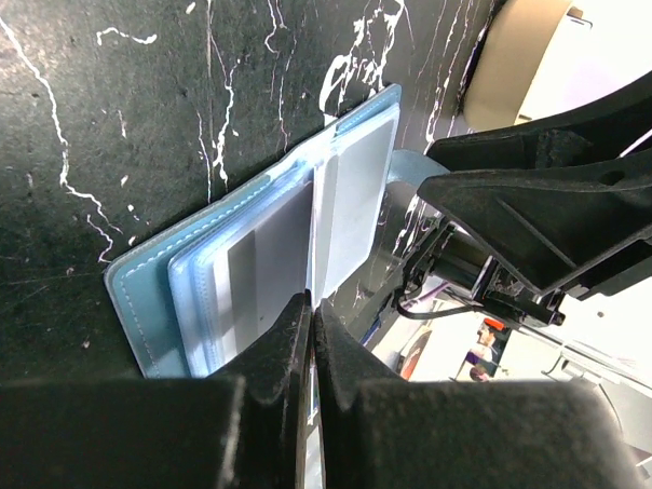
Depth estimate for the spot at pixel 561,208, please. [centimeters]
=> 19 cm.
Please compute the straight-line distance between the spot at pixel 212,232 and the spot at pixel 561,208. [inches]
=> 6 in.
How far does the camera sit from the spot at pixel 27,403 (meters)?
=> 0.03 m.
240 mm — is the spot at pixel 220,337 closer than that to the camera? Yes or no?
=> Yes.
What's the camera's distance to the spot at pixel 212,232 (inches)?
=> 5 in.
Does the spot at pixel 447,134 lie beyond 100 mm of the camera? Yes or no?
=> Yes.
